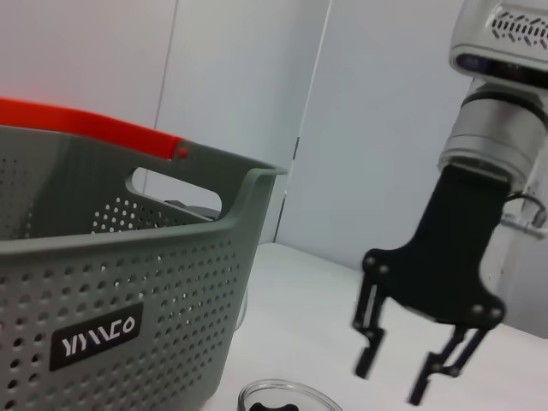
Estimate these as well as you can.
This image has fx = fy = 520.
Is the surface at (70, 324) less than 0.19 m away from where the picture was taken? no
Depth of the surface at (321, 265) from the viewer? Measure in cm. About 91.4 cm from the camera.
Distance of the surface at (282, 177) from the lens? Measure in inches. Estimated at 37.8 in.
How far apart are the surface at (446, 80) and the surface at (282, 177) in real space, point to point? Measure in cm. Around 32.2 cm, point to point.
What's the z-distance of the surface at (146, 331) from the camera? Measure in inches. I'd say 11.9 in.
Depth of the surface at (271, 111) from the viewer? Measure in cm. 85.2 cm from the camera.
